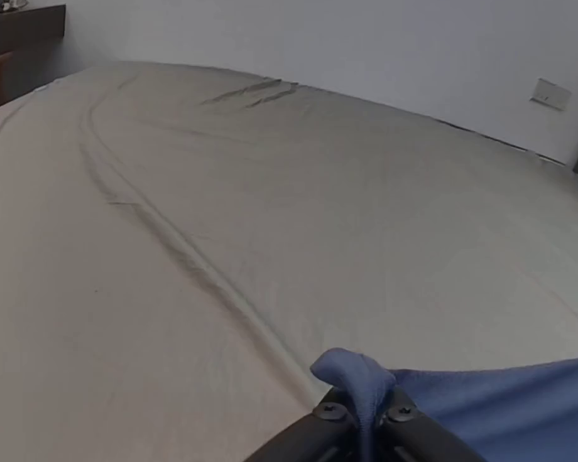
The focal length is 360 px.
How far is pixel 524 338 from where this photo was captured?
0.36m

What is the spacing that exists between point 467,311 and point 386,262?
12.3cm

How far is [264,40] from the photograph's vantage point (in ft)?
3.77

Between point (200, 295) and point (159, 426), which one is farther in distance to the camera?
point (200, 295)

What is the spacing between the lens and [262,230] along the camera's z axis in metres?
0.48

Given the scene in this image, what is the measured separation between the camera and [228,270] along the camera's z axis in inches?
15.97

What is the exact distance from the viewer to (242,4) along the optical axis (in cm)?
108.4

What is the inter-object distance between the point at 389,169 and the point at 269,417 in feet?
1.90

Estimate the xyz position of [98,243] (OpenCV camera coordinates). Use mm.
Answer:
(-236, 15, 407)

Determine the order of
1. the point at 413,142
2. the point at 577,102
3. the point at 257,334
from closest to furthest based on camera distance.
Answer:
the point at 257,334
the point at 413,142
the point at 577,102

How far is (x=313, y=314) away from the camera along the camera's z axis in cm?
36.8

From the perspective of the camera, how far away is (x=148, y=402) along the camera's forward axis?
26.3cm

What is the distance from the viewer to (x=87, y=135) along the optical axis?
0.65 metres

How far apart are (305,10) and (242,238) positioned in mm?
980

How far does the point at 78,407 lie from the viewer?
9.66 inches

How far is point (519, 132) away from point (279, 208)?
118.4cm

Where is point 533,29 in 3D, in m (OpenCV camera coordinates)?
(0.850, -0.759, 0.951)

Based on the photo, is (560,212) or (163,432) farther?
(560,212)

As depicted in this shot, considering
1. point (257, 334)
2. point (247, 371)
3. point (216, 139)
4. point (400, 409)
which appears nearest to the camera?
point (400, 409)

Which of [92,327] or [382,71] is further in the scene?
[382,71]

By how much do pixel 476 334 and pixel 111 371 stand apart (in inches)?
15.11

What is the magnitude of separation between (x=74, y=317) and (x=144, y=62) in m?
1.21

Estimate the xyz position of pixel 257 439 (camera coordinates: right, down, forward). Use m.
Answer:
(-0.031, 0.161, 0.251)
